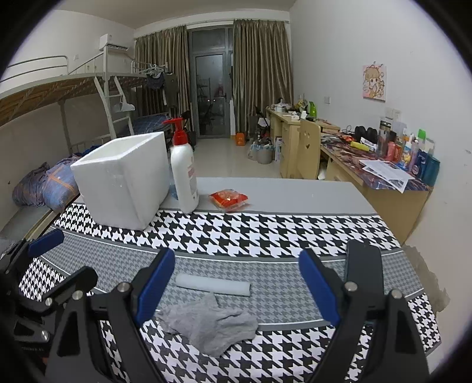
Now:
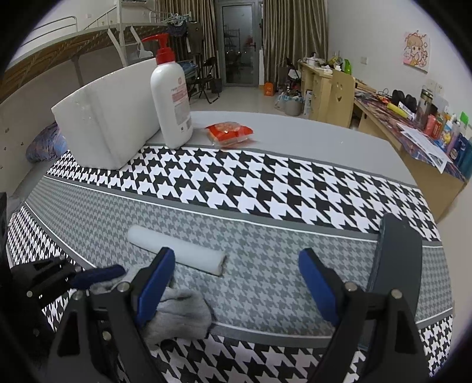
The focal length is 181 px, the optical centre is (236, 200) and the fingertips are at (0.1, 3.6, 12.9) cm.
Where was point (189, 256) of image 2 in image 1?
[227, 288]
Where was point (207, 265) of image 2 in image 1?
[241, 291]
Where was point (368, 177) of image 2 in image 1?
[335, 217]
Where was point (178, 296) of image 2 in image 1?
[235, 313]
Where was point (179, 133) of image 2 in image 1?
[192, 202]
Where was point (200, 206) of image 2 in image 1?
[223, 256]
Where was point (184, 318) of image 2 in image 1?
[242, 327]
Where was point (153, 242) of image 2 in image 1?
[199, 283]
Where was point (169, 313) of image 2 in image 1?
[231, 325]
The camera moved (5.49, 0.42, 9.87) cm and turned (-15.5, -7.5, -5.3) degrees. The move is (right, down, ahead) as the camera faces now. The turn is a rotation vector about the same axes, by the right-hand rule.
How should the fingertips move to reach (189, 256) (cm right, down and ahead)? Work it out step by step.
In image 1: (227, 288)
Lens distortion: small
Without the rotation = (227, 288) rotated by (15.5, 7.5, 5.3) degrees = (245, 233)
Disparity in x = 245 - 189 = 56 px
Pixels from centre = 245 - 236 = 9 px
Depth = (focal length × move right - pixels from centre × move ahead) / disparity = (181 × 5.49 - 9 × 9.87) / 56 = (993.69 - 88.83) / 56 = 904.86 / 56 = 16.2 cm
Right of the camera ≈ -4.5 cm
Down from the camera ≈ 5.3 cm
From the fingertips = (right, down, depth) - fingertips = (-4.5, 5.3, 16.2) - (0.1, 3.6, 12.9) = (-4.6, 1.7, 3.3) cm
Between the fingers? no
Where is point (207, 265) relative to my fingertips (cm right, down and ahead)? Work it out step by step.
In image 1: (241, 291)
Lens distortion: small
Without the rotation = (241, 291) rotated by (15.5, 7.5, 5.3) degrees = (258, 237)
Disparity in x = 258 - 207 = 51 px
Pixels from centre = 258 - 236 = 22 px
Depth = (focal length × move right - pixels from centre × move ahead) / disparity = (181 × 5.49 - 22 × 9.87) / 51 = (993.69 - 217.14) / 51 = 776.55 / 51 = 15.2 cm
Right of the camera ≈ -2.5 cm
Down from the camera ≈ 5.7 cm
From the fingertips = (right, down, depth) - fingertips = (-2.5, 5.7, 15.2) - (0.1, 3.6, 12.9) = (-2.6, 2.1, 2.3) cm
Between the fingers? no
